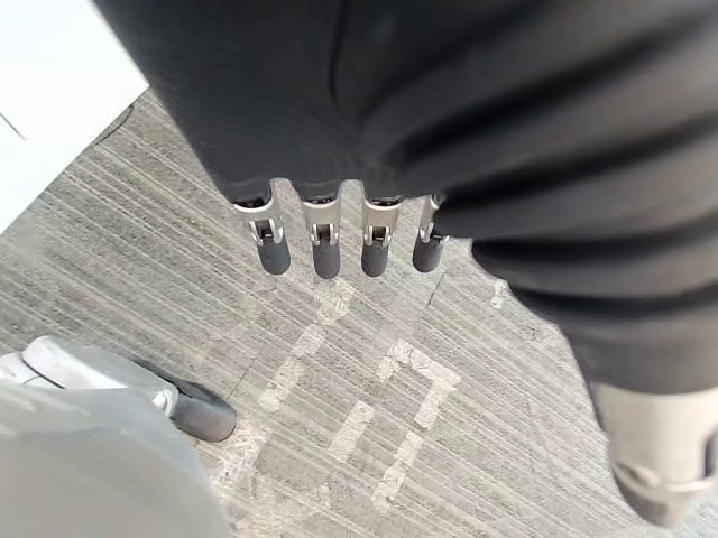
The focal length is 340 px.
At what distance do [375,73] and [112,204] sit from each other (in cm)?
67.2

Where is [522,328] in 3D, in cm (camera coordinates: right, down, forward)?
(37.9, 12.5, 82.4)

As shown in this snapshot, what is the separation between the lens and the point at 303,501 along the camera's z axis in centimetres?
60.1

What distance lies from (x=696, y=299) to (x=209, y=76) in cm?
9.4

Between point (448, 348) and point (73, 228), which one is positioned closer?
point (73, 228)

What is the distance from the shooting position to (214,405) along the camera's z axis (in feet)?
1.86

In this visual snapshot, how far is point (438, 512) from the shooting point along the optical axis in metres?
0.69

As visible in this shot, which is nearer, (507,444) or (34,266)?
(34,266)

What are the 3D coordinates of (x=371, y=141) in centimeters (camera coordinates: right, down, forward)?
(0.1, -2.8, 7.0)

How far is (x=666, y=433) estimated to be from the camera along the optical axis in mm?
74

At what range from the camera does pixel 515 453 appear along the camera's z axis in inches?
30.33

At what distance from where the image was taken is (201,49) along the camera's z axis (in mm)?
61

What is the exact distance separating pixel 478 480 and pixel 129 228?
0.84 meters

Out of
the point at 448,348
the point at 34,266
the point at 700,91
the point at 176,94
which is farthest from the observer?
the point at 448,348

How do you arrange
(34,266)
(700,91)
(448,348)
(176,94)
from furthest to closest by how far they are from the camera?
(448,348) → (34,266) → (176,94) → (700,91)

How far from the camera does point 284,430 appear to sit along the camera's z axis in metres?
0.60

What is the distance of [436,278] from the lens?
762 millimetres

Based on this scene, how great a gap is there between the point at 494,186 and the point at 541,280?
2.1 cm

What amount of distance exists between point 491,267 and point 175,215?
640 millimetres

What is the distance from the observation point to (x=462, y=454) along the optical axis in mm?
724

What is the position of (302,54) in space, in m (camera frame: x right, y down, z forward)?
(-0.011, -0.039, 0.059)

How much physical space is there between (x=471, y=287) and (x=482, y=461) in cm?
38.2

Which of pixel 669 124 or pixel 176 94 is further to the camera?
pixel 176 94
